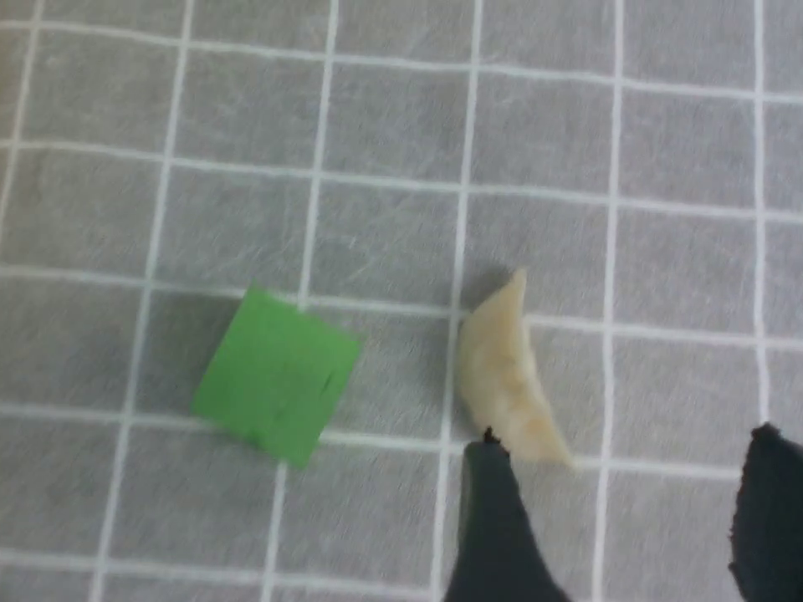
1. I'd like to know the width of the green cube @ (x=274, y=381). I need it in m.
Roughly 0.03 m.
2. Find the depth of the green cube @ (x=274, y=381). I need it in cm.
Roughly 20 cm.
